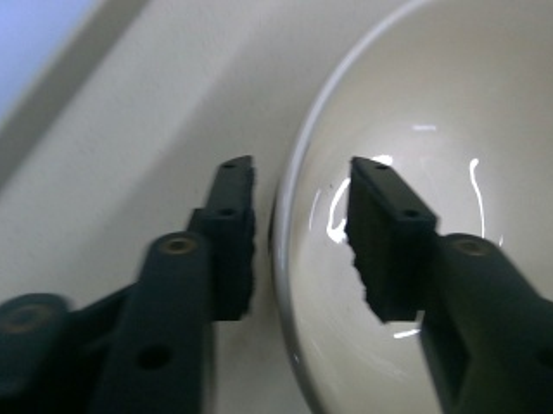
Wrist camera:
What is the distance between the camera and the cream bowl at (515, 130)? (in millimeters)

128 millimeters

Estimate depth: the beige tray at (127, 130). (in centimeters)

12.3 centimeters

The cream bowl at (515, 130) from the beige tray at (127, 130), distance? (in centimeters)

13.2 centimeters

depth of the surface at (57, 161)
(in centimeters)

11.8 centimeters

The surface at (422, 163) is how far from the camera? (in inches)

5.2 inches

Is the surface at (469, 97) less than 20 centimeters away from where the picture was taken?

yes

